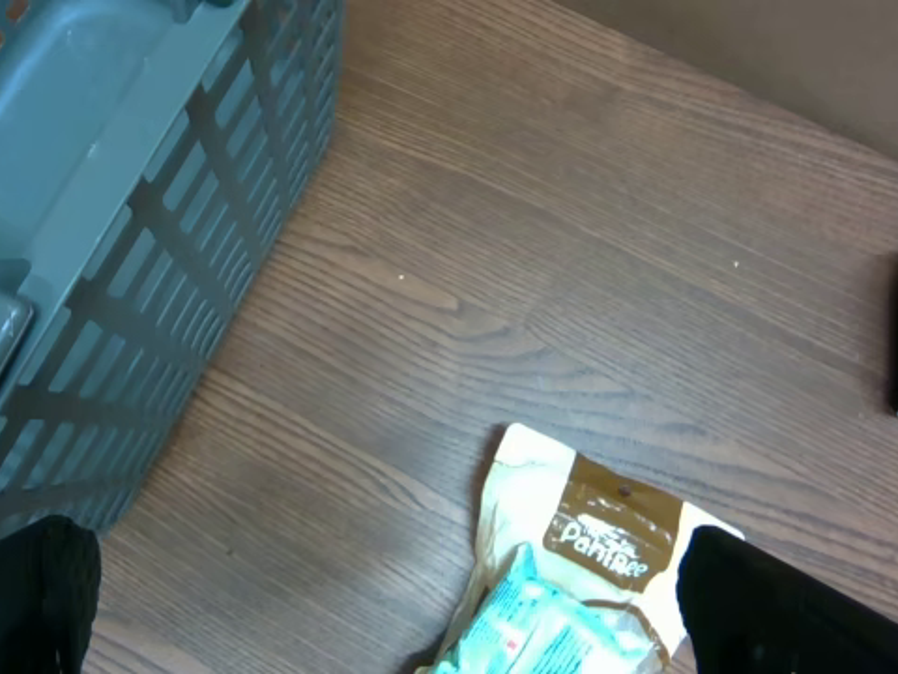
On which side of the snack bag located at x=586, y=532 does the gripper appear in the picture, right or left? left
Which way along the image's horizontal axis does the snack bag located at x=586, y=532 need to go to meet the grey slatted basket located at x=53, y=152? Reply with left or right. left
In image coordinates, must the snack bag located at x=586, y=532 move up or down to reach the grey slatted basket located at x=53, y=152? up
